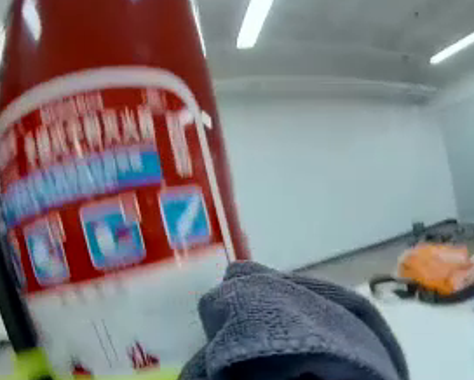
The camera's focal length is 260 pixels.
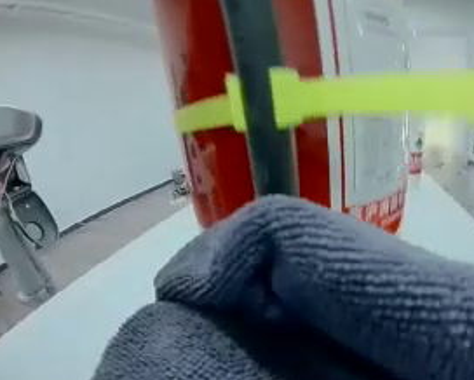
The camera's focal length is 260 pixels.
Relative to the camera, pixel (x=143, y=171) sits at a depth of 14.8ft.
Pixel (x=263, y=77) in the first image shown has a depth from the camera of 12.7ft.
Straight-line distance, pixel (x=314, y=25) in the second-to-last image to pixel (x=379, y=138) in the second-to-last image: 6.7ft.
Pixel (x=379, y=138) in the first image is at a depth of 13.5ft.
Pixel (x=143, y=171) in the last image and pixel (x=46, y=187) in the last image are 5.5ft apart.
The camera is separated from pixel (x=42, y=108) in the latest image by 9.9ft.
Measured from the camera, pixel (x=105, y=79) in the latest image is 12.6ft away.
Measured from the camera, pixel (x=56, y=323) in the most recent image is 0.9ft away.
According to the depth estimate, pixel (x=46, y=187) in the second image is 10.1ft from the camera.
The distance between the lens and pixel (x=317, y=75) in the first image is 12.4ft.
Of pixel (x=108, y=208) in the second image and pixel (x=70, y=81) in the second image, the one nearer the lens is pixel (x=70, y=81) in the second image.
